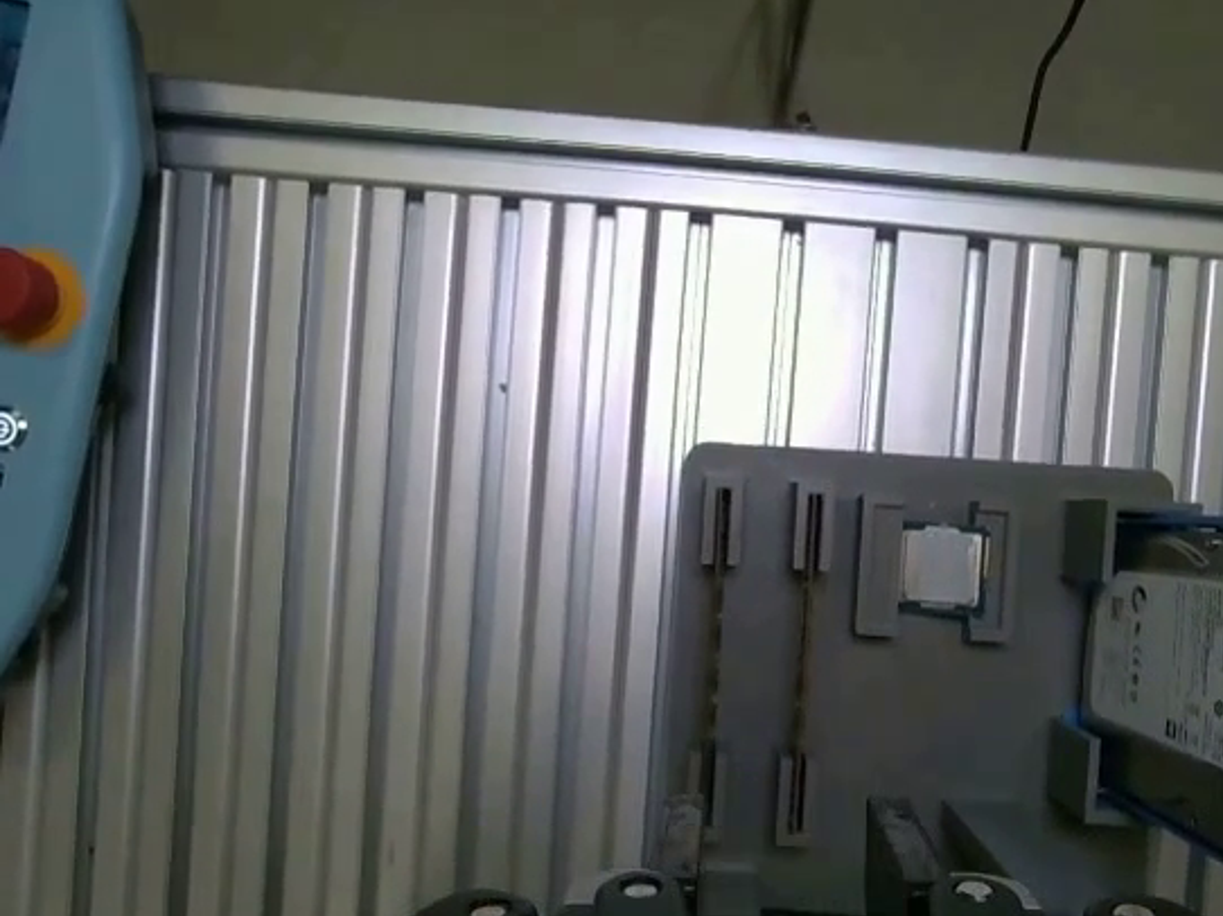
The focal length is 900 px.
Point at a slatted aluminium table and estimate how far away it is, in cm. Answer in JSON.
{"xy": [409, 562], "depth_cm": 37.1}
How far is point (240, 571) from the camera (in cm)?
37.1
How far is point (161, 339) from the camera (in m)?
0.36
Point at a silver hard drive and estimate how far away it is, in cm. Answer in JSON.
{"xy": [1219, 684], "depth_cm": 28.0}
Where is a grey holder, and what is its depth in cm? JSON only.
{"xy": [948, 718], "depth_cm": 37.2}
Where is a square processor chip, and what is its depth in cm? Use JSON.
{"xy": [942, 567], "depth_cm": 36.2}
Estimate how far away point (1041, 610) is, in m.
0.37
